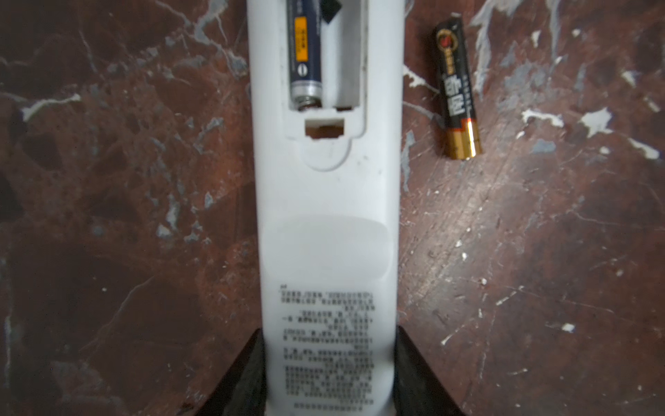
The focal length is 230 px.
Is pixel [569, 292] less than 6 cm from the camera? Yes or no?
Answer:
no
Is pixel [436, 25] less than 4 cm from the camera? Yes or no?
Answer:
no
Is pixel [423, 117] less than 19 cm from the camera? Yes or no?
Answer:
yes
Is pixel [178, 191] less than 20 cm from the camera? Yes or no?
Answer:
yes
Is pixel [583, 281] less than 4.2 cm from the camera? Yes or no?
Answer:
no
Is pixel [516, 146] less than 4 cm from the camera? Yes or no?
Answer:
no
